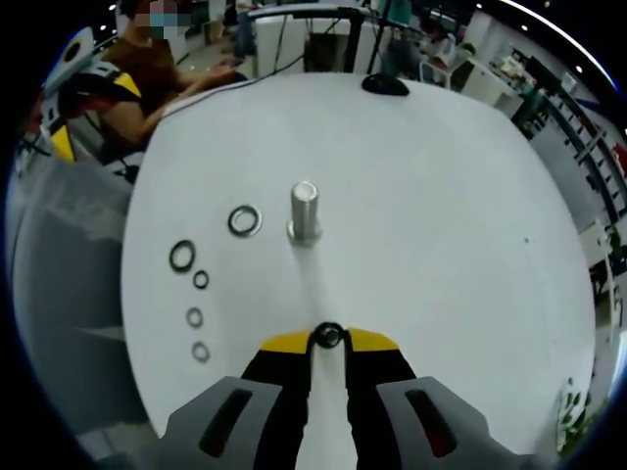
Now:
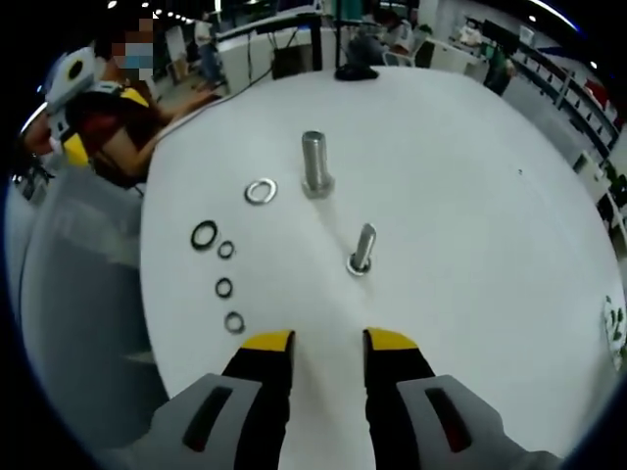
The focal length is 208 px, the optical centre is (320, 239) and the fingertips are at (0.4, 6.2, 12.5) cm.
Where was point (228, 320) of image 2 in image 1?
[195, 348]
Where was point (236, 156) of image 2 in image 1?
[230, 166]
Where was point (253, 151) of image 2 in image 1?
[249, 164]
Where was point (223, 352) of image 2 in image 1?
[191, 377]
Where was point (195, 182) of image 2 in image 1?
[183, 188]
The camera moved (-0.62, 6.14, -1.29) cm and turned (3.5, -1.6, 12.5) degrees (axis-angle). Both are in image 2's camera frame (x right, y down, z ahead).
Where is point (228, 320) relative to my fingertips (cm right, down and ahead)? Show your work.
In image 1: (195, 348)
Lens distortion: too large to triangulate
Depth ~ 15.2 cm
Right of the camera ~ -7.7 cm
Down from the camera ~ 6.7 cm
From the fingertips = (right, down, depth) - fingertips = (-7.7, 6.7, 15.2) - (0.4, 6.2, 12.5) = (-8.1, 0.5, 2.7) cm
If I closed now, would that point be between the fingertips? no
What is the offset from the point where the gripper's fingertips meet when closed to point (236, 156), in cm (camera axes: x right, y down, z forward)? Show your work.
In image 1: (230, 166)
Lens distortion: too large to triangulate
Depth ~ 24.7 cm
Right of the camera ~ -11.2 cm
Down from the camera ~ -11.1 cm
From the fingertips = (right, down, depth) - fingertips = (-11.2, -11.1, 24.7) - (0.4, 6.2, 12.5) = (-11.6, -17.3, 12.2) cm
If I closed now, would that point be between the fingertips? no
